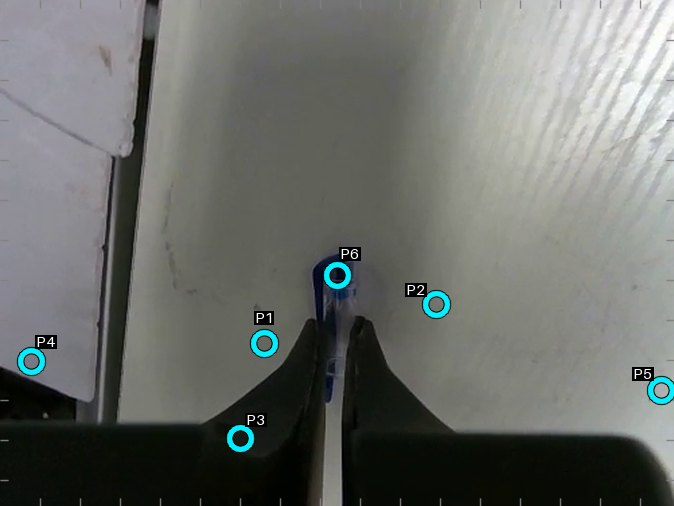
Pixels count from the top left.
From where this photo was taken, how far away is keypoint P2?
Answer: 14.2 cm
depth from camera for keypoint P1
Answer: 16.0 cm
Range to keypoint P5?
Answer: 13.5 cm
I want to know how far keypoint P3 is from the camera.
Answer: 7.1 cm
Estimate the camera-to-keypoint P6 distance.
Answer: 14.3 cm
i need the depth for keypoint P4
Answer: 18.4 cm
